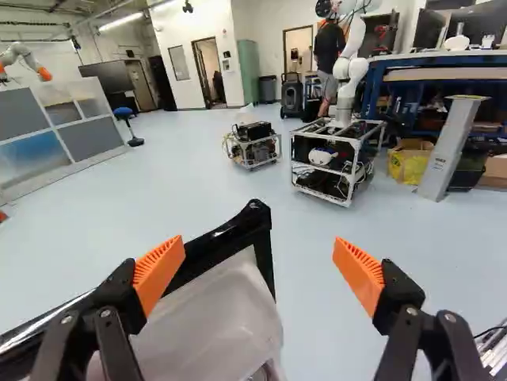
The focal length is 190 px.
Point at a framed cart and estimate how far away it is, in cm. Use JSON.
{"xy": [337, 180], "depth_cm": 150.1}
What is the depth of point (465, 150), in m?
1.541
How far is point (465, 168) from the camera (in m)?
1.459
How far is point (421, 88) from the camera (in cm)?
164.6
